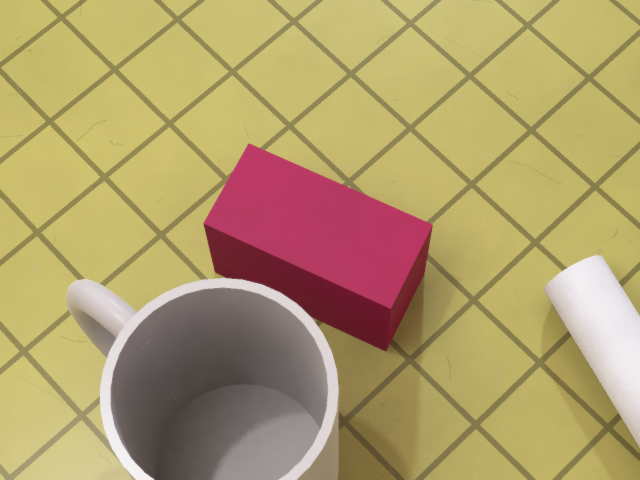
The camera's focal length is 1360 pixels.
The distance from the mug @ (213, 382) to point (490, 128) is 6 in.
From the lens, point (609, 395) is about 19 in away.
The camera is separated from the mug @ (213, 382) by 19 in.
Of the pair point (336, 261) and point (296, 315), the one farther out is point (336, 261).
